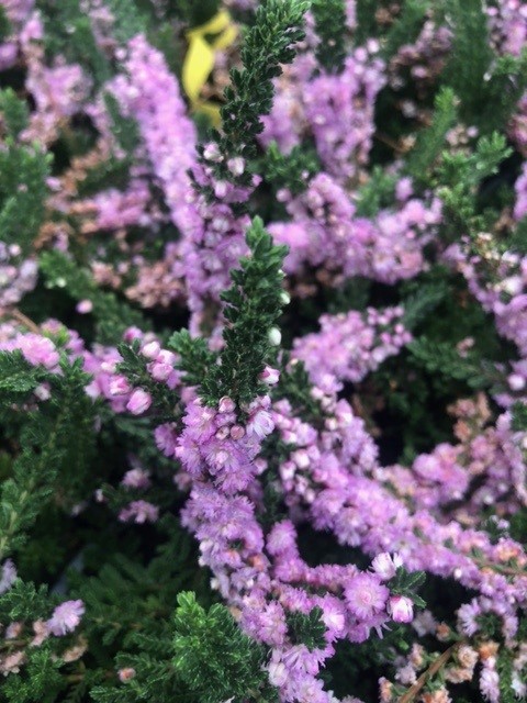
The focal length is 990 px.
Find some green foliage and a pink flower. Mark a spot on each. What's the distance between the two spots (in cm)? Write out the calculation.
Green foliage: at (240, 325), depth ≈ 16.8 cm
Pink flower: at (366, 595), depth ≈ 18.5 cm
Gap in the image plane ≈ 5.5 cm
Depth gap = 18.5 - 16.8 = 1.7 cm
Straight-line distance = sqrt(gap in the image plane^2 + depth gap^2) = sqrt(5.5^2 + 1.7^2) = 5.8 cm
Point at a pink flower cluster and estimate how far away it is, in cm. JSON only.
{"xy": [355, 234], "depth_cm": 23.5}
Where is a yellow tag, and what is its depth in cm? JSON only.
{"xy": [205, 59], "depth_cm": 28.8}
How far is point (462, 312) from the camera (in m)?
0.25
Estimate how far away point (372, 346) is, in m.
0.24
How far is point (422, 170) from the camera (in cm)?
25.6
